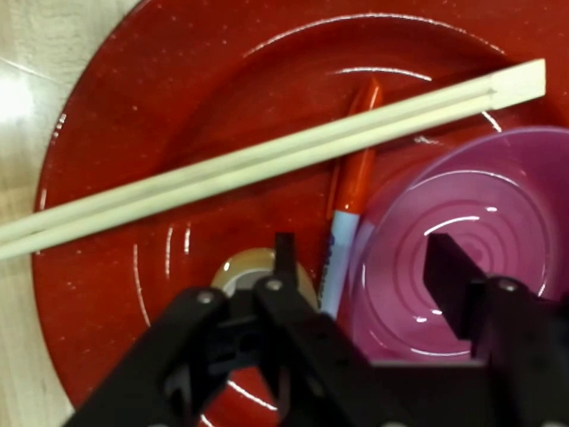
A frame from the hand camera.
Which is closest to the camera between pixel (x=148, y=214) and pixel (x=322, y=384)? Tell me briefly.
Pixel (x=322, y=384).
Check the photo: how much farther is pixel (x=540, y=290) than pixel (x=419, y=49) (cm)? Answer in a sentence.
Pixel (x=540, y=290) sits 2.7 cm further back.
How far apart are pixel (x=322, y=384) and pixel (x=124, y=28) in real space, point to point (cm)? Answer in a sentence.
My estimate is 13.1 cm.
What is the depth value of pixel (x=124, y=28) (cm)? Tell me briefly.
Roughly 14.7 cm from the viewpoint.
